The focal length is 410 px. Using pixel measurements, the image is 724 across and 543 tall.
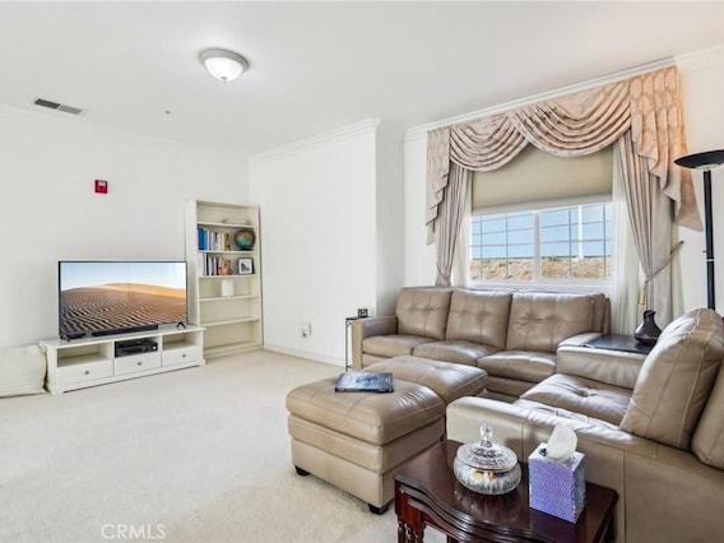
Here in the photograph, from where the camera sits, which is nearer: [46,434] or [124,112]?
[46,434]

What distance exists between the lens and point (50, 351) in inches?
149

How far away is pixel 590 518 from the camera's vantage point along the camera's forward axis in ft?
3.54

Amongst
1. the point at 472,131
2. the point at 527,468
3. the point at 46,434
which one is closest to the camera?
the point at 527,468

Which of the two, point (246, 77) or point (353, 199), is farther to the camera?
point (353, 199)

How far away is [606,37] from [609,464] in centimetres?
269

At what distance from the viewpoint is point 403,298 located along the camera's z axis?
13.5 ft

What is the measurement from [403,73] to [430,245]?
1.79 m

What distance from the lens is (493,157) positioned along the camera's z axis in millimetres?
3801

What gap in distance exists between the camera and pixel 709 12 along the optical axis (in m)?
2.37

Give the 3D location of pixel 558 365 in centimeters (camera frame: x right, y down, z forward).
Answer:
(118, 56, 243)

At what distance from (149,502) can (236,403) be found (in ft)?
4.54

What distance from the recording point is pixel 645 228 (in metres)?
3.01

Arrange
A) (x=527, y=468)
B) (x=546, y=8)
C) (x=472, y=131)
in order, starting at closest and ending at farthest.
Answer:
1. (x=527, y=468)
2. (x=546, y=8)
3. (x=472, y=131)

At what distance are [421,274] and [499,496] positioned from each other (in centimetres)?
334

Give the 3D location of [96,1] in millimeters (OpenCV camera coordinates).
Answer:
(-1465, -1489, 2323)

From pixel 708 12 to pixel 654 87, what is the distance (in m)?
0.63

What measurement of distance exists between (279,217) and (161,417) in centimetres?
285

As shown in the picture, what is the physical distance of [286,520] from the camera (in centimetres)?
182

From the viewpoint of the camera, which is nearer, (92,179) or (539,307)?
(539,307)

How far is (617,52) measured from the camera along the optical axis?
2833mm

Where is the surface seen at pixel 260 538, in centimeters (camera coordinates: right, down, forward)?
(-42, 110, 171)

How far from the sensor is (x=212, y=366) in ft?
15.2
